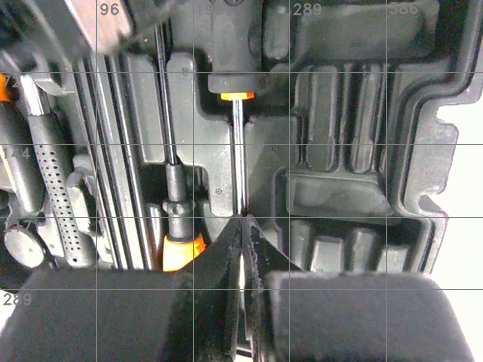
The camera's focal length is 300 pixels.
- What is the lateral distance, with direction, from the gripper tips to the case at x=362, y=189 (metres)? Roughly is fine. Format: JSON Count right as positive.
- {"right_m": 0.05}
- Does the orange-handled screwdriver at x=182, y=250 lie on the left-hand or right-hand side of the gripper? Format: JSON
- {"answer": "left"}
